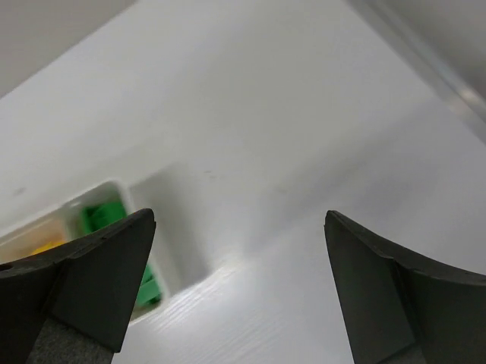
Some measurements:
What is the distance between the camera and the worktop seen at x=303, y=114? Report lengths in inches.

Roughly 15.4 inches.

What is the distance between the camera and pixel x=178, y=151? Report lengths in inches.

Roughly 15.7 inches.

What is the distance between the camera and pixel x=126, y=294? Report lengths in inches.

Roughly 4.7 inches.

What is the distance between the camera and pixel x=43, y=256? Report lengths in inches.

Roughly 3.4 inches.

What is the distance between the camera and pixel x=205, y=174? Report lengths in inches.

Roughly 15.3 inches.

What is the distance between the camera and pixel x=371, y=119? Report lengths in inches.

Roughly 15.0 inches.

